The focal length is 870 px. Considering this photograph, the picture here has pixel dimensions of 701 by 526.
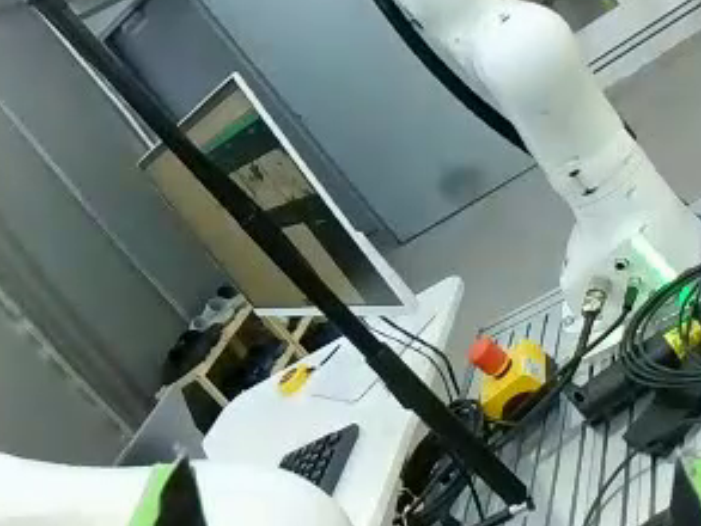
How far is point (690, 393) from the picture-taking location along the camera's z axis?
55.1 cm

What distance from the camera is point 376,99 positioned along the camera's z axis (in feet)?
13.694

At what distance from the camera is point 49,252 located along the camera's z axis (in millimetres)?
3196

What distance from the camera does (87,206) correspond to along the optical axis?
134.63 inches

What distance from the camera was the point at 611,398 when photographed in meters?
0.618

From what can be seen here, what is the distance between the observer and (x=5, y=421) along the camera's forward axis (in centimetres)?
276.8

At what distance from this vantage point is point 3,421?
2.760m

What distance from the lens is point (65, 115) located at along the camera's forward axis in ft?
11.595

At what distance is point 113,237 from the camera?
344.1 cm
